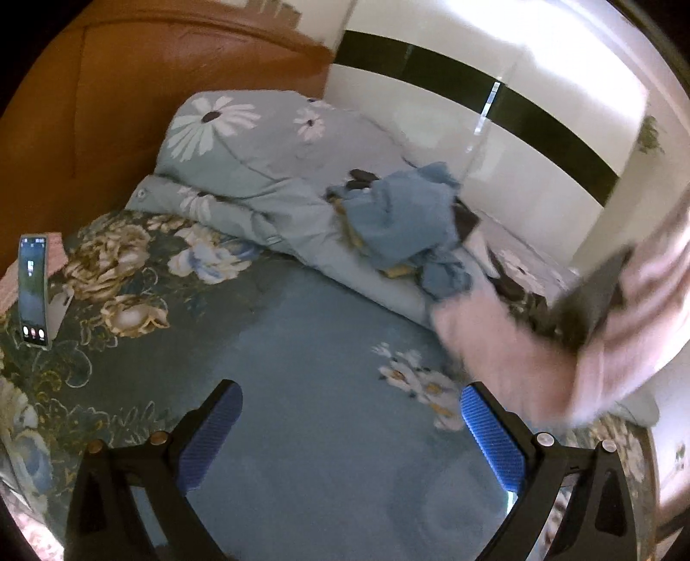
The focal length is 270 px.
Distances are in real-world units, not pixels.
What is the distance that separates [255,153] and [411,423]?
58.4 cm

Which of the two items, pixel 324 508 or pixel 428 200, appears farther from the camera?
pixel 428 200

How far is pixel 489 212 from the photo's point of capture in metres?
1.50

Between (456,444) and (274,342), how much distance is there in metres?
0.31

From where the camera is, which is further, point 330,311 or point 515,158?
point 515,158

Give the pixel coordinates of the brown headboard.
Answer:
(130, 86)

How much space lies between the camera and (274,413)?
293 millimetres

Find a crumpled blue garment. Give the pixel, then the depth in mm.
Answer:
(406, 215), 435 mm

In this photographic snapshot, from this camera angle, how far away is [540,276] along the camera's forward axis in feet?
2.92

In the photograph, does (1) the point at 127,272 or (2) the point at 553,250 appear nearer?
(1) the point at 127,272

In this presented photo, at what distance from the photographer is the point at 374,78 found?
123.9 centimetres

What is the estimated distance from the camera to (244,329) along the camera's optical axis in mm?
367

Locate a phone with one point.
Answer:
(33, 289)

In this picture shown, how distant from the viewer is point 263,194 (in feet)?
1.59

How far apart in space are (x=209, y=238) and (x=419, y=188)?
437 mm

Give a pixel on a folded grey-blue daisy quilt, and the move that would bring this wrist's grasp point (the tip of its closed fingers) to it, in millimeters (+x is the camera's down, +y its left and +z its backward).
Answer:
(242, 172), offset (-294, 218, -339)

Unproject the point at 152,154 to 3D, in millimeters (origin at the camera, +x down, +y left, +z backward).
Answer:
(-392, 532, -490)

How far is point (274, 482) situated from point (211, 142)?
2.015ft

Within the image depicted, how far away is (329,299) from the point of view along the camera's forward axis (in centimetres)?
46.8

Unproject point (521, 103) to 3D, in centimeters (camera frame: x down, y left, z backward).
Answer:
(-122.2, -108.6, -103.9)

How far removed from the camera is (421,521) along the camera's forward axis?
0.749 feet

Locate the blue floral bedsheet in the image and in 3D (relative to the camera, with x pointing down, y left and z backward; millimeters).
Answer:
(302,345), at (69, 67, -381)
